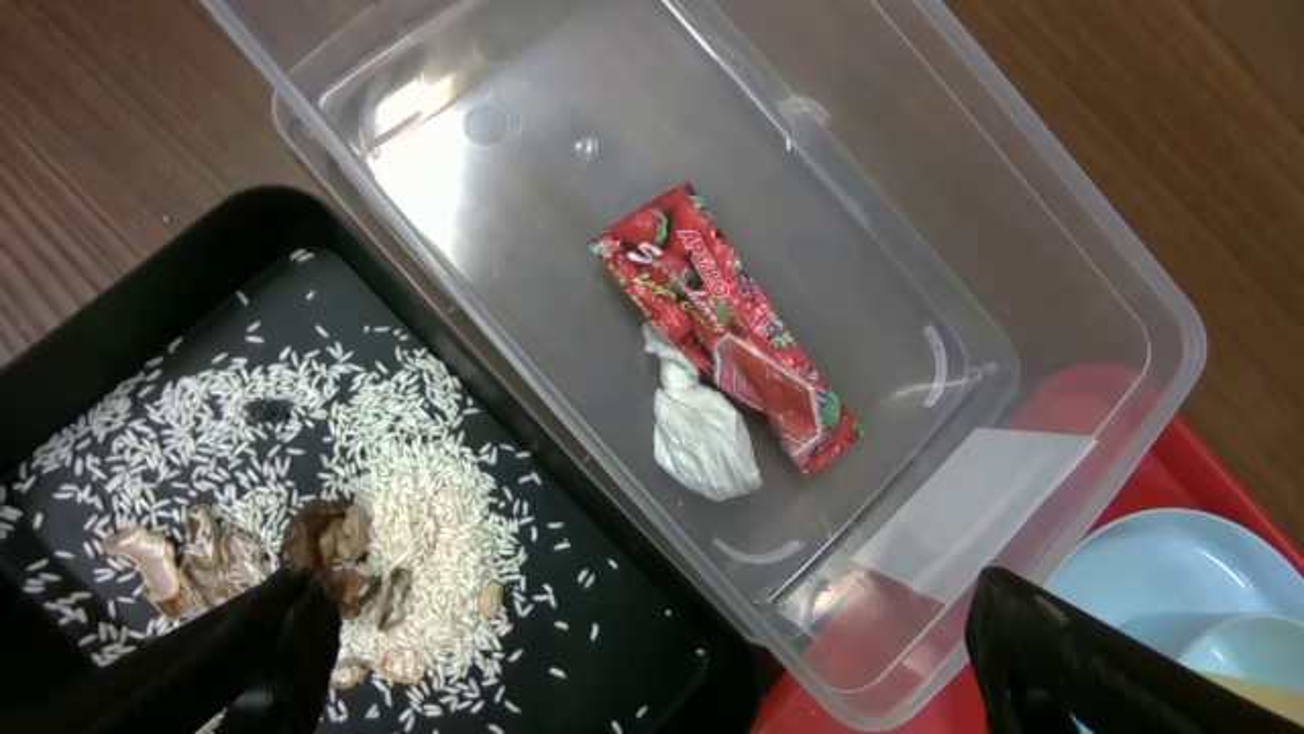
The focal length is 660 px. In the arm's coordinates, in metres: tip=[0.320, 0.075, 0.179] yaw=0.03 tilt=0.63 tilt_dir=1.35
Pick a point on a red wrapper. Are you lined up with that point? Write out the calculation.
Red wrapper: pixel (667, 253)
Where the gripper would land if lowered vertically: (571, 514)
Gap right in the picture ≈ 0.036 m
Gap up in the picture ≈ 0.109 m
Picture right, in the arm's axes = (cos(yaw), sin(yaw)) = (cos(0.03), sin(0.03)) = (1.000, 0.030)
Picture up, in the arm's axes = (-sin(yaw), cos(yaw)) = (-0.030, 1.000)
Move = gap right * picture right + gap up * picture up = 0.036 * (1.000, 0.030) + 0.109 * (-0.030, 1.000) = (0.033, 0.110) m
New position = tip + move = (0.320, 0.075) + (0.033, 0.110) = (0.353, 0.185) m
Distance to move = sqrt(0.033^2 + 0.110^2) = 0.115 m
Lined up (within 0.02 m)? 0.115 >= 0.02, so no
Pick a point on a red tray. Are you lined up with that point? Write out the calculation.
Red tray: pixel (1184, 478)
Where the gripper would land if lowered vertically: (571, 514)
Gap right in the picture ≈ 0.305 m
Gap up in the picture ≈ 0.016 m
Picture right, in the arm's axes = (cos(yaw), sin(yaw)) = (cos(0.03), sin(0.03)) = (1.000, 0.030)
Picture up, in the arm's axes = (-sin(yaw), cos(yaw)) = (-0.030, 1.000)
Move = gap right * picture right + gap up * picture up = 0.305 * (1.000, 0.030) + 0.016 * (-0.030, 1.000) = (0.305, 0.025) m
New position = tip + move = (0.320, 0.075) + (0.305, 0.025) = (0.625, 0.100) m
Distance to move = sqrt(0.305^2 + 0.025^2) = 0.306 m
Lined up (within 0.02 m)? 0.306 >= 0.02, so no
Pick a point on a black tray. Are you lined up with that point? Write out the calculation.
Black tray: pixel (174, 296)
Where the gripper would land if lowered vertically: (571, 514)
Gap right in the picture ≈ -0.152 m
Gap up in the picture ≈ 0.081 m
Picture right, in the arm's axes = (cos(yaw), sin(yaw)) = (cos(0.03), sin(0.03)) = (1.000, 0.030)
Picture up, in the arm's axes = (-sin(yaw), cos(yaw)) = (-0.030, 1.000)
Move = gap right * picture right + gap up * picture up = -0.152 * (1.000, 0.030) + 0.081 * (-0.030, 1.000) = (-0.154, 0.076) m
New position = tip + move = (0.320, 0.075) + (-0.154, 0.076) = (0.166, 0.151) m
Distance to move = sqrt((-0.154)^2 + 0.076^2) = 0.172 m
Lined up (within 0.02 m)? 0.172 >= 0.02, so no
